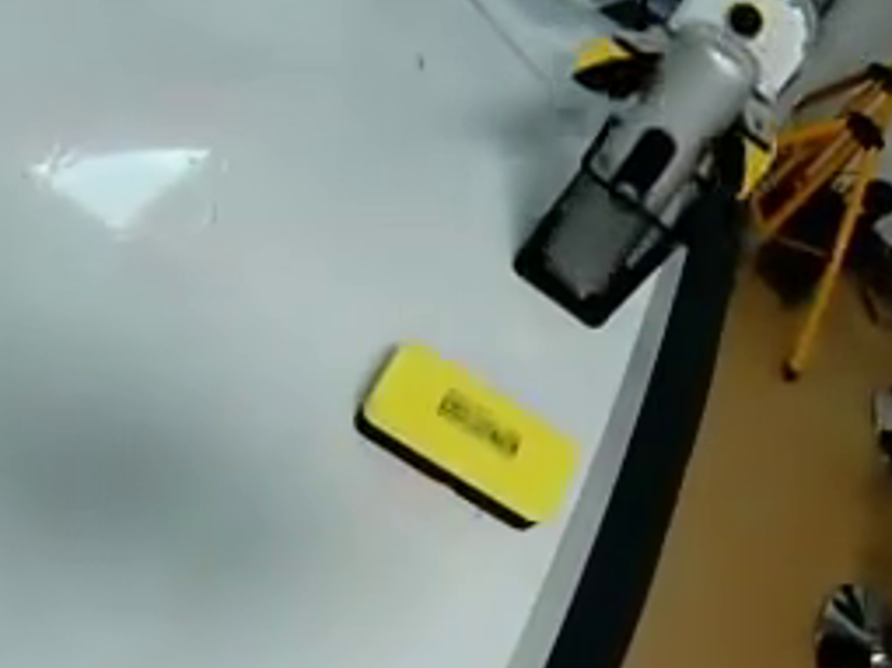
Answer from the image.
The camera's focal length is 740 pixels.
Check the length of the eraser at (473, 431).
That's around 11.7 centimeters.
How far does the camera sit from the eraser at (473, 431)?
I'd estimate 36.6 centimeters.
